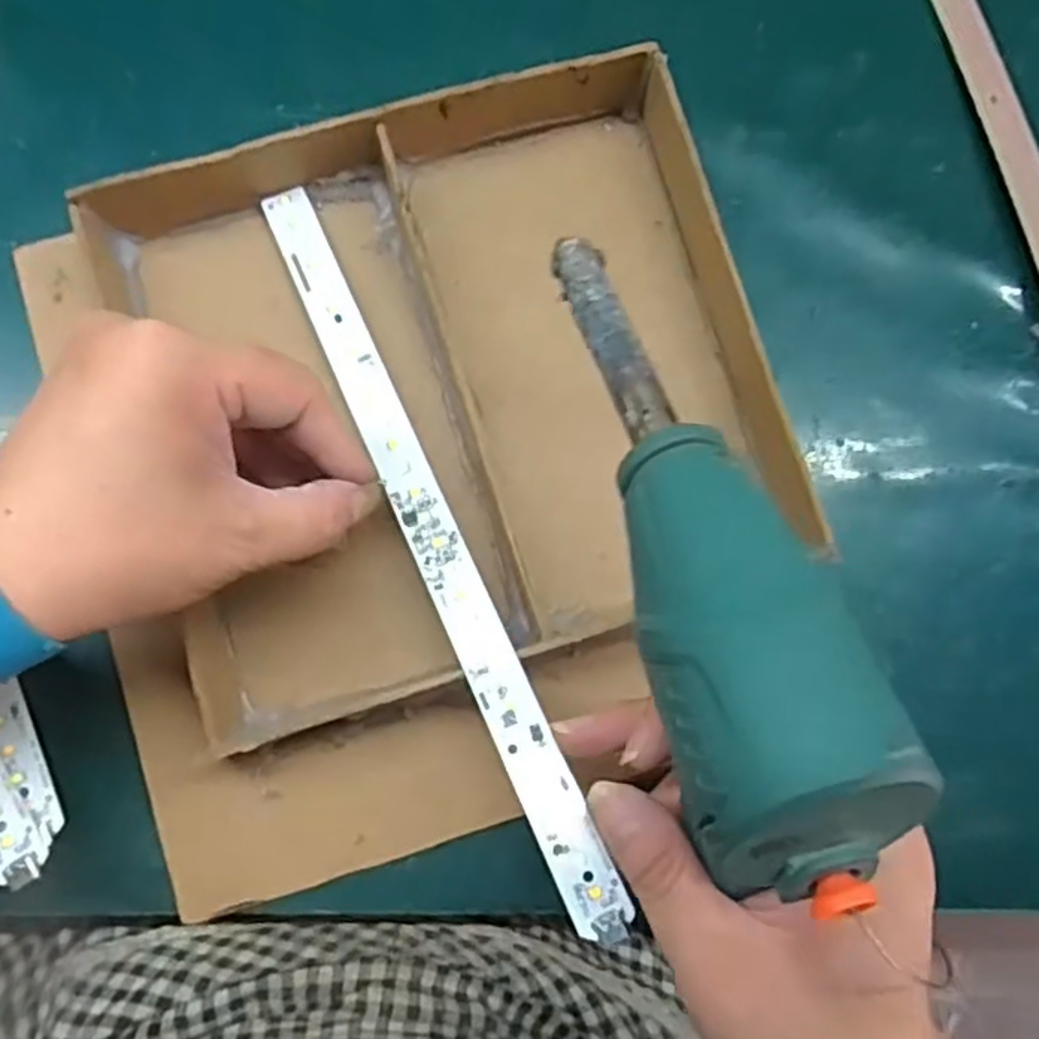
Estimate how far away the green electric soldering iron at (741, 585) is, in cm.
19.3
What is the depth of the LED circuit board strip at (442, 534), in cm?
28.9
